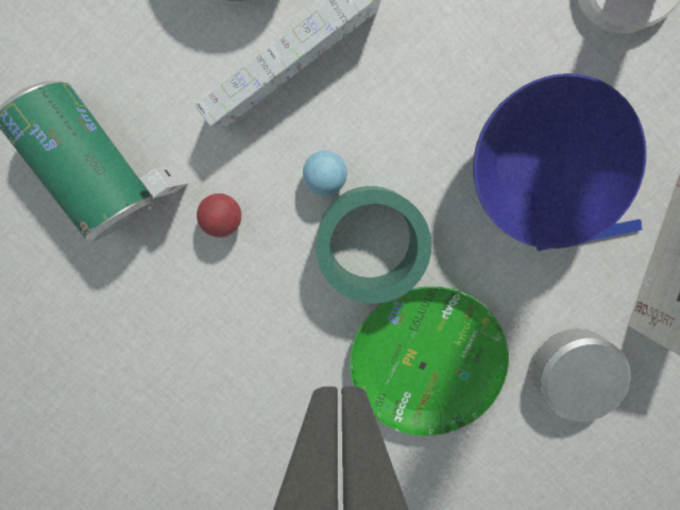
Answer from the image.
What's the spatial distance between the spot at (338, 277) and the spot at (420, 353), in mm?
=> Around 128 mm.
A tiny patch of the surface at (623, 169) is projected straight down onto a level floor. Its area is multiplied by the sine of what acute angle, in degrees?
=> Around 22°.
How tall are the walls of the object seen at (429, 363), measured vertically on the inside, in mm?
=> Around 17 mm.
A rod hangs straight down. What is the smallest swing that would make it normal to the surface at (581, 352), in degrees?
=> Around 1°.
